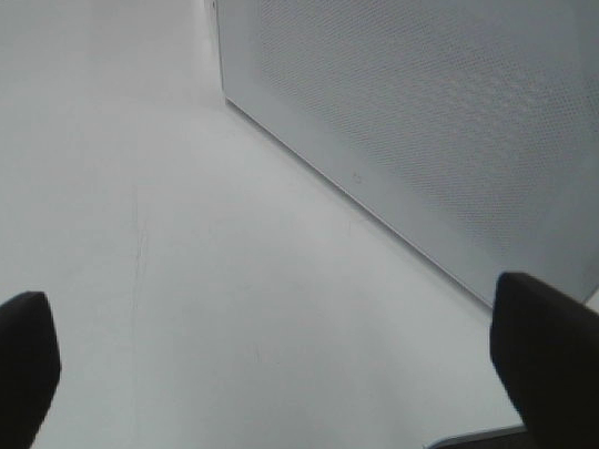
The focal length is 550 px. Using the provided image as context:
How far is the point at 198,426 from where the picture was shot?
0.355 metres

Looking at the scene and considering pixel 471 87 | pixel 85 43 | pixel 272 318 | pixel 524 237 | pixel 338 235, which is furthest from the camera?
pixel 85 43

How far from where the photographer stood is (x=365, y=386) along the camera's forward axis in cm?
37.5

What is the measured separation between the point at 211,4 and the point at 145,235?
1.119ft

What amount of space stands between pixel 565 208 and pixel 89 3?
1.902 feet

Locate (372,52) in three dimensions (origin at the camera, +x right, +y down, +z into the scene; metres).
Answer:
(0.047, -0.111, 0.351)

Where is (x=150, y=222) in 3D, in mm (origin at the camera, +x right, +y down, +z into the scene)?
(-123, -2, 449)

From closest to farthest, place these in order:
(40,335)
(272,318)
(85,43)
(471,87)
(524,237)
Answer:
(40,335) → (471,87) → (524,237) → (272,318) → (85,43)

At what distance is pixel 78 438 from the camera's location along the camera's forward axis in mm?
349

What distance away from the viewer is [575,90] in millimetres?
264

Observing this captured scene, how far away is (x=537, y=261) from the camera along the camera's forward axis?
1.124ft

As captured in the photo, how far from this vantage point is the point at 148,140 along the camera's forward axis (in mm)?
506

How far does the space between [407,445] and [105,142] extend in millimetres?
358

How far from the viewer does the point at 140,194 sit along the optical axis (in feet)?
1.531

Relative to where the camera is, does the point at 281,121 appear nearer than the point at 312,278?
No

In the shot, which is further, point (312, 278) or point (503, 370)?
point (312, 278)

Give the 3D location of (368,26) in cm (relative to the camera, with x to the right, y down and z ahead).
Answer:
(4.4, -12.5, 33.9)

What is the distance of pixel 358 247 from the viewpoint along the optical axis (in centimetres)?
44.1

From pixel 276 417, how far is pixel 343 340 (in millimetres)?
70

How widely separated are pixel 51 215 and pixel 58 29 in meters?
0.276

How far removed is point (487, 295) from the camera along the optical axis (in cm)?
39.8

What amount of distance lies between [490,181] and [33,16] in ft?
1.833
